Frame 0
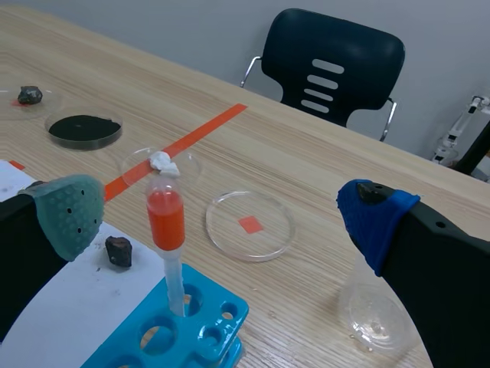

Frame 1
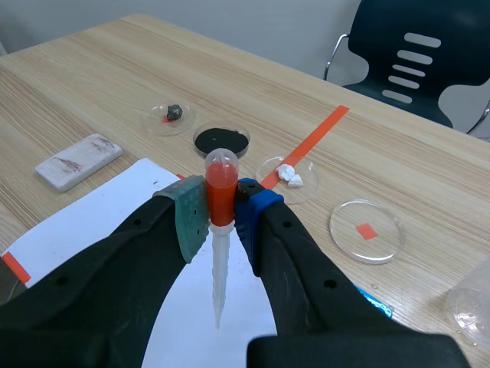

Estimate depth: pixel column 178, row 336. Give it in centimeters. Roughly 28.7 cm from the viewpoint.
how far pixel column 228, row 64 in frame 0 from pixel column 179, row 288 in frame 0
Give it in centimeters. Roughly 112.8 cm in a straight line.
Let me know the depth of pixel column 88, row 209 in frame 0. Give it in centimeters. The depth is 10.0 cm.
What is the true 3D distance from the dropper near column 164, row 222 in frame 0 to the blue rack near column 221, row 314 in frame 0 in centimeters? 8.3 cm
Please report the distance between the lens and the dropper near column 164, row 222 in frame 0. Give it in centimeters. Depth: 9.9 cm.
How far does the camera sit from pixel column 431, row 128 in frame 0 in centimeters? Approximately 150.9 cm.
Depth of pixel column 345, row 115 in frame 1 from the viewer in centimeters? Around 53.7 cm.
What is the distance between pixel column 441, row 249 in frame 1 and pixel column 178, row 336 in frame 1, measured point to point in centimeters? Close to 31.7 cm.
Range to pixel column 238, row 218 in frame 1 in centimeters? I'd say 11.8 cm.
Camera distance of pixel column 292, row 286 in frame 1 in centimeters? I'd estimate 7.2 cm.
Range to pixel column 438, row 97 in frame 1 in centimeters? It's 103.0 cm away.
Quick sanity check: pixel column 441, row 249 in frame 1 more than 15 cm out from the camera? yep
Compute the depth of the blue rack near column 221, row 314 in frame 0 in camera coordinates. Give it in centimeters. 15.9 cm.
